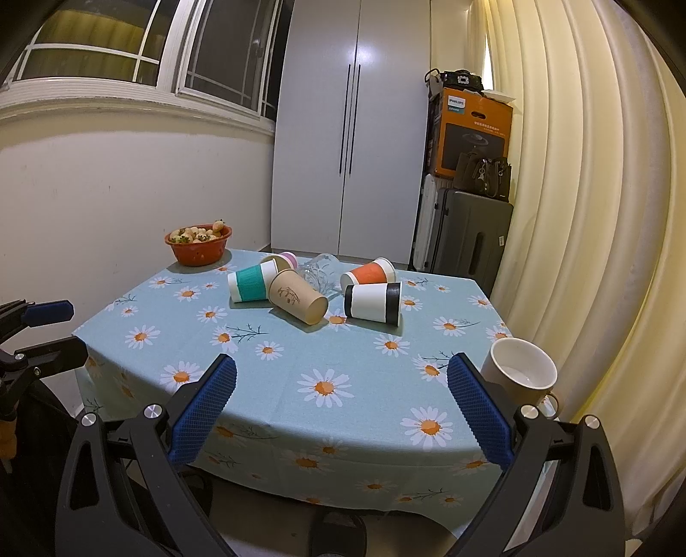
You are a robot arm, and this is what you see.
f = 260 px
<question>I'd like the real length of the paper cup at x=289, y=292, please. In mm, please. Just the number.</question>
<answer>102</answer>
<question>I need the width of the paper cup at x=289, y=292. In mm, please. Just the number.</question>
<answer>55</answer>
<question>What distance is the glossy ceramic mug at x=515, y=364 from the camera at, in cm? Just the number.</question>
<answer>29.6</answer>
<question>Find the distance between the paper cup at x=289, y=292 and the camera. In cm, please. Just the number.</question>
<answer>41.2</answer>
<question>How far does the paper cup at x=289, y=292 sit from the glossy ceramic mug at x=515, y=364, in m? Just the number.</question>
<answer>0.359</answer>
